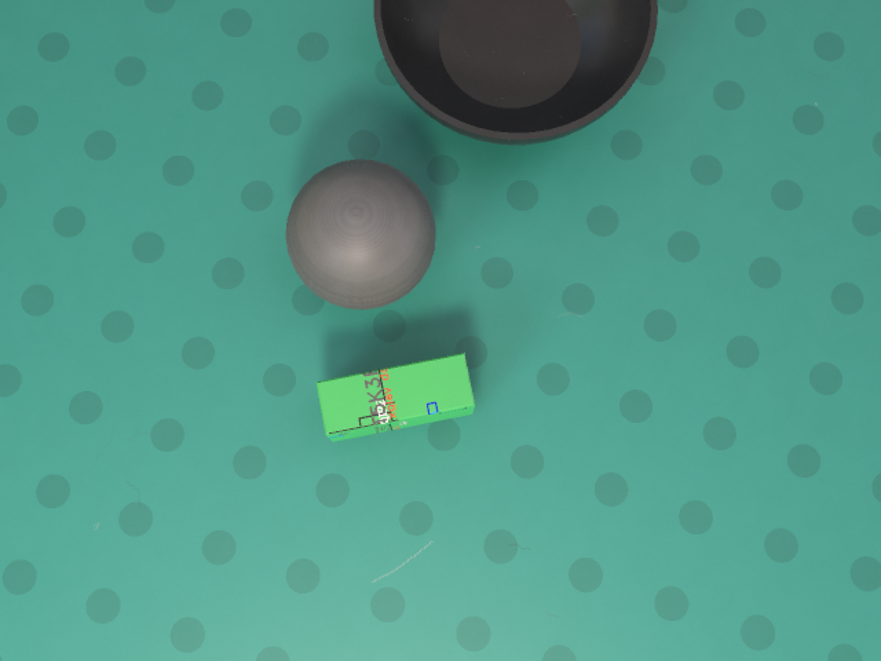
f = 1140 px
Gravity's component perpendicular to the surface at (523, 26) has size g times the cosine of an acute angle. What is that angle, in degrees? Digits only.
0
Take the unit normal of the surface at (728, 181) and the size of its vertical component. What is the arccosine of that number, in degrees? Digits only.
0
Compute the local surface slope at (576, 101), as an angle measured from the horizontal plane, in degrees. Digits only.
40
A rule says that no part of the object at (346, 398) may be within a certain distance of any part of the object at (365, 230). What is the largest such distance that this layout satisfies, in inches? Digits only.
1
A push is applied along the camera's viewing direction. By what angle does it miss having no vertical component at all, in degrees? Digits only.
79
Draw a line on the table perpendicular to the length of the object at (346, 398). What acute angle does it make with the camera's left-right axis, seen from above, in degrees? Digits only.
77
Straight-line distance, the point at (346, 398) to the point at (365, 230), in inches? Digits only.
3
